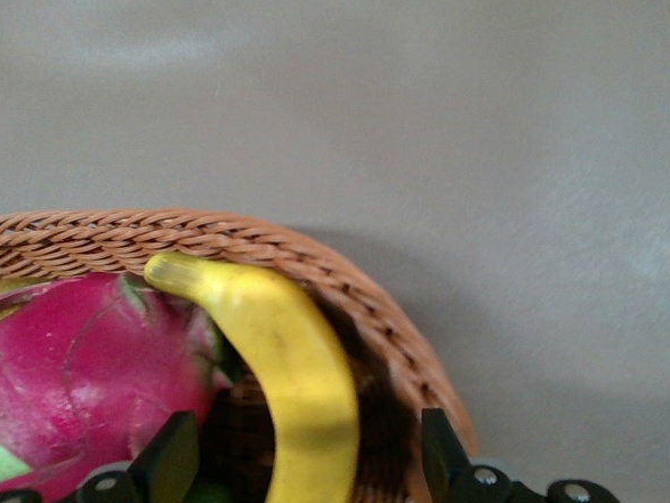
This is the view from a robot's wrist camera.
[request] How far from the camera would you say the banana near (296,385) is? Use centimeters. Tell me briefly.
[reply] About 17.5 centimetres from the camera.
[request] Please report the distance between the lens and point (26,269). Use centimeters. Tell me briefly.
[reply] Close to 25.1 centimetres.
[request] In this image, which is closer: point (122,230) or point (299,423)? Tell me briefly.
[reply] Point (299,423), I think.
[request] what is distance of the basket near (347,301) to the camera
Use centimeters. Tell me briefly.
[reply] Somewhere near 17.6 centimetres.
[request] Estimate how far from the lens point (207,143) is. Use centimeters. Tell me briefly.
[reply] It's 28.1 centimetres away.
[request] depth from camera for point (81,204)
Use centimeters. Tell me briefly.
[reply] 30.3 centimetres from the camera.
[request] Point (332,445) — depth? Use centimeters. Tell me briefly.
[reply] 17.7 centimetres, roughly.
